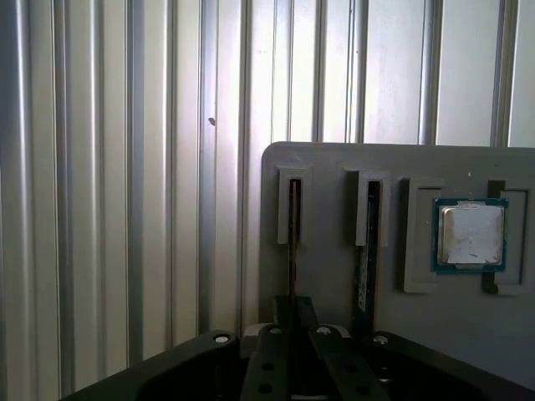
How much is the width of the processor at (471, 235)? Reply in plain English. -> The true width of the processor at (471, 235) is 3.5cm.
how far away is the grey holder tray at (333, 167) from the ram at (294, 233)
Reply in plain English. -> The ram at (294, 233) and the grey holder tray at (333, 167) are 4.0cm apart.
